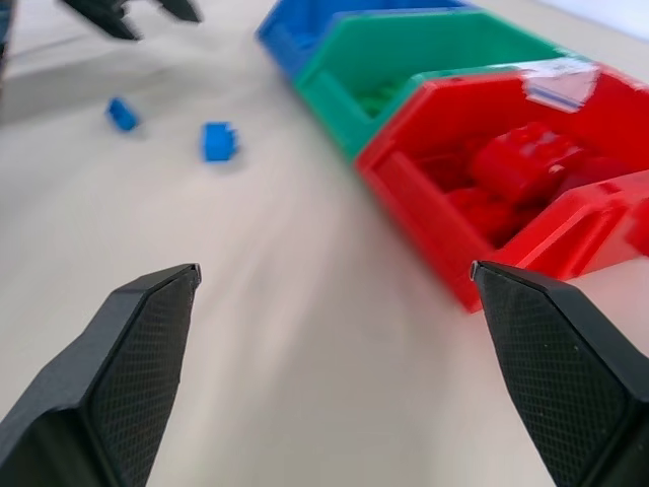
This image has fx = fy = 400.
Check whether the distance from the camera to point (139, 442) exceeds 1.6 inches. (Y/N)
Y.
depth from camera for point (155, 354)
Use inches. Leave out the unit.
2.9
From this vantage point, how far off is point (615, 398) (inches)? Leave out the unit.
2.2
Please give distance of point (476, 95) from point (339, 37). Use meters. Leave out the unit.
0.123
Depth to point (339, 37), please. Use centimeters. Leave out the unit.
30.3
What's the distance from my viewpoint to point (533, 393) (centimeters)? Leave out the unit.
7.6
